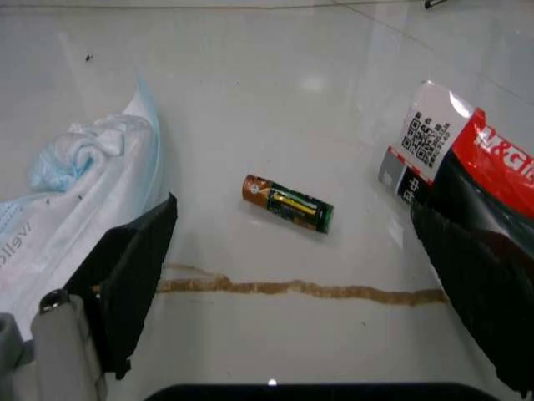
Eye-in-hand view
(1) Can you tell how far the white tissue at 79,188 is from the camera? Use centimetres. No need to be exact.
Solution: About 13 centimetres.
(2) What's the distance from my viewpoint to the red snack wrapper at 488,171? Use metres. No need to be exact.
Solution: About 0.09 metres.
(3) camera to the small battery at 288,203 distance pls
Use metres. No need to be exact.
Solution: About 0.12 metres.
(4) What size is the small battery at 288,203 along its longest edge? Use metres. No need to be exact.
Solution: About 0.04 metres.
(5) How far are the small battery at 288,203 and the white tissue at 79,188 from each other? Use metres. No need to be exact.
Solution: About 0.10 metres.
